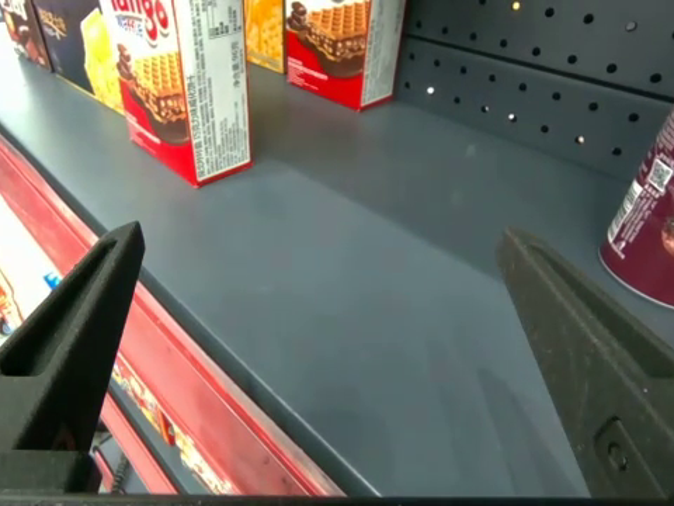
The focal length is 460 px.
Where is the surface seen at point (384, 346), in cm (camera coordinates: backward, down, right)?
(-21.2, 4.3, 2.1)

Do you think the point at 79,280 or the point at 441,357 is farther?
the point at 441,357

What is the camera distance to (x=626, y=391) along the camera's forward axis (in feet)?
0.270

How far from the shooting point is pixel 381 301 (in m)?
0.233

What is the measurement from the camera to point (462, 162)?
346 millimetres

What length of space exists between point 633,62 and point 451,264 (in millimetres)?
185

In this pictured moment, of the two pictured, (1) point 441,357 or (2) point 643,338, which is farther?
(1) point 441,357

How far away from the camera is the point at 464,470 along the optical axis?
0.574 ft

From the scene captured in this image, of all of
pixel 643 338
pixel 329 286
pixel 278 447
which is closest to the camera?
pixel 643 338

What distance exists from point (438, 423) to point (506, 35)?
289 millimetres

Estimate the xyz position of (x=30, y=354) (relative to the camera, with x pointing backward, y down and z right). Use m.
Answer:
(-0.076, 0.018, -0.055)

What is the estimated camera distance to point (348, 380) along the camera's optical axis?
19.6 cm

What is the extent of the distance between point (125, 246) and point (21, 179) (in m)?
0.262

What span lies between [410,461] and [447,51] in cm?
32.1

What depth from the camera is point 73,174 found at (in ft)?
0.970

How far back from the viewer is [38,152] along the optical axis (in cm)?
31.5

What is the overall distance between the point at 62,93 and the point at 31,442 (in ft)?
1.410

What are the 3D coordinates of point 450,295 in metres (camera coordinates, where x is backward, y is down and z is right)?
(-0.240, 0.022, 0.057)

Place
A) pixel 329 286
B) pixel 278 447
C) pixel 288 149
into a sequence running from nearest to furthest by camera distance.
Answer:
pixel 278 447 → pixel 329 286 → pixel 288 149

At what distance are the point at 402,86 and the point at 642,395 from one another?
0.381m

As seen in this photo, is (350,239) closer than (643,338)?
No

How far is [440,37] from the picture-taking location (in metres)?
0.377

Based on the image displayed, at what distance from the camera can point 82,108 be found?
0.372 m
